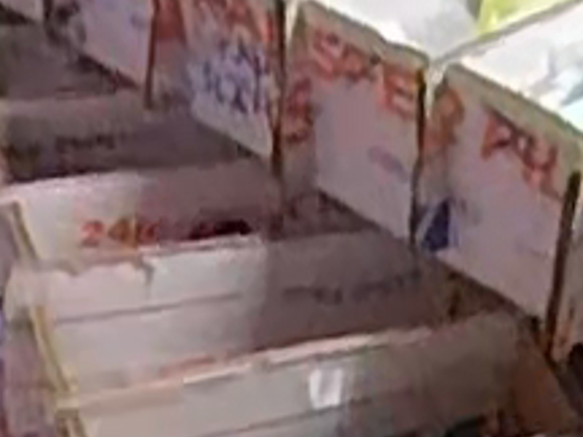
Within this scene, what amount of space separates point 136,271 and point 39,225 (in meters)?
0.07

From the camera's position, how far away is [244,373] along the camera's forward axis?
0.58 m

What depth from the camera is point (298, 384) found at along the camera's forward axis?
59.6cm

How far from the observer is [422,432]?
0.62 metres

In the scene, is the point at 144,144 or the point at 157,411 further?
the point at 144,144

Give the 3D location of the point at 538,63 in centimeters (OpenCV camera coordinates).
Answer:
(8.3, -5.3, 61.8)

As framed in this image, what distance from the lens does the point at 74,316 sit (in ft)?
2.08

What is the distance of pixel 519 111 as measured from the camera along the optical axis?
571mm

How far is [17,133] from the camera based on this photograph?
2.392 feet

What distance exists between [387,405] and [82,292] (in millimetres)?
107

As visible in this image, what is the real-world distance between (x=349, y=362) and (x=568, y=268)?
0.08m

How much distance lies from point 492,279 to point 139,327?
0.12 meters

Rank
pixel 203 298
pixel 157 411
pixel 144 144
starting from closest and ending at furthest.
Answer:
pixel 157 411 < pixel 203 298 < pixel 144 144

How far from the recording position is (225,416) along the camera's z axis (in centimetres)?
59.1

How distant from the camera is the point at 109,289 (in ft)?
2.02

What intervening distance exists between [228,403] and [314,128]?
112 millimetres

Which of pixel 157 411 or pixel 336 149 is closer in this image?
pixel 157 411

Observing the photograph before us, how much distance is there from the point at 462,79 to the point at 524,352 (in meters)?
0.10

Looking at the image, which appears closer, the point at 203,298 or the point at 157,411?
the point at 157,411

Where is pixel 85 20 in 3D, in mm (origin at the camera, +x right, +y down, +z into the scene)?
(-77, -75, 711)

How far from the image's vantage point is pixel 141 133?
715mm

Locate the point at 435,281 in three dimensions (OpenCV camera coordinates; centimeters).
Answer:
(4.9, 2.2, 62.3)

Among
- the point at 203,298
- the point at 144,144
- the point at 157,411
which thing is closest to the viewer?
the point at 157,411
